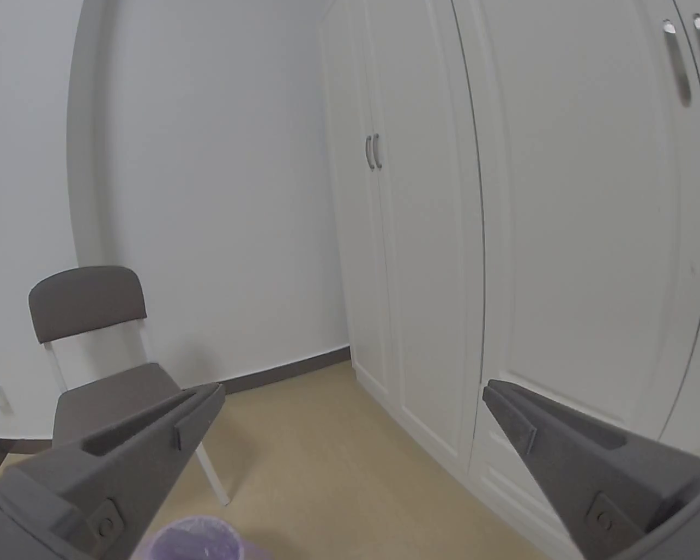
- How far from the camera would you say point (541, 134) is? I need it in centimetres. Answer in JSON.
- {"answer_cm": 37.6}
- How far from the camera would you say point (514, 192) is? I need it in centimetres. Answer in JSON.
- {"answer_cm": 45.8}
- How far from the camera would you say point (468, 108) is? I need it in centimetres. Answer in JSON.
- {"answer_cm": 48.8}
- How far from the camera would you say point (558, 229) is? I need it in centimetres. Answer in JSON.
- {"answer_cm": 39.9}
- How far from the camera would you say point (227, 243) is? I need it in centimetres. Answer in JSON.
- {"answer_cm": 125.1}
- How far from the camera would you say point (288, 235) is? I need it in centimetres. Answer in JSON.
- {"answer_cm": 137.2}
